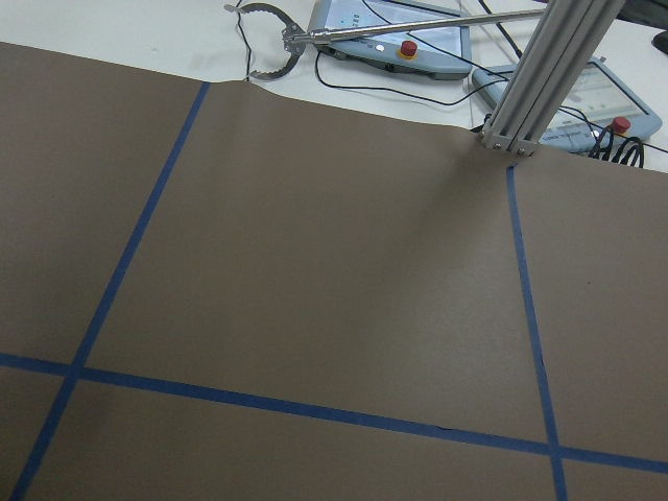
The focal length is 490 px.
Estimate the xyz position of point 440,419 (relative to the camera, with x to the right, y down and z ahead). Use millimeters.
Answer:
(89, 139, 408)

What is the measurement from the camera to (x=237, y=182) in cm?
52.9

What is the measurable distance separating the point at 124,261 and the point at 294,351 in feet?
0.59

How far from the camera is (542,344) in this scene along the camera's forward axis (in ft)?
1.53

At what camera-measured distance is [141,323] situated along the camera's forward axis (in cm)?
41.8

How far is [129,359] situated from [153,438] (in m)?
0.07

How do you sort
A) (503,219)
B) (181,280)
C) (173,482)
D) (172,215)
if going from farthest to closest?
(503,219) > (172,215) > (181,280) > (173,482)

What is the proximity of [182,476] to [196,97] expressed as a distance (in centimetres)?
43.8

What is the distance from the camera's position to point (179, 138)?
0.56 m

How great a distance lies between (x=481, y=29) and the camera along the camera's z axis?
3.371 ft

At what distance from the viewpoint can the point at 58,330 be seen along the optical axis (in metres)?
0.40

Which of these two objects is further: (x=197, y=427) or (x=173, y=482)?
(x=197, y=427)

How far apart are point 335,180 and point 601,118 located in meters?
0.57

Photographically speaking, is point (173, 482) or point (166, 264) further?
point (166, 264)

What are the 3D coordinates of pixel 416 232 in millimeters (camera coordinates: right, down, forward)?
(89, -23, 526)

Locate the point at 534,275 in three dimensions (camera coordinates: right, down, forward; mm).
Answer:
(213, 23, 516)

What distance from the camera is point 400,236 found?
519 millimetres

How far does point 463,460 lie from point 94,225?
1.299ft

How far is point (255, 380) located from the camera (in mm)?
404

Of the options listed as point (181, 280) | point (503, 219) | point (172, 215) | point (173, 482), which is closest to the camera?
point (173, 482)

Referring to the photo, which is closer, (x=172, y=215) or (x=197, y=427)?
(x=197, y=427)

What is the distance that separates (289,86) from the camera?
81.5 cm

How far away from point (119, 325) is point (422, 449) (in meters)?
0.27
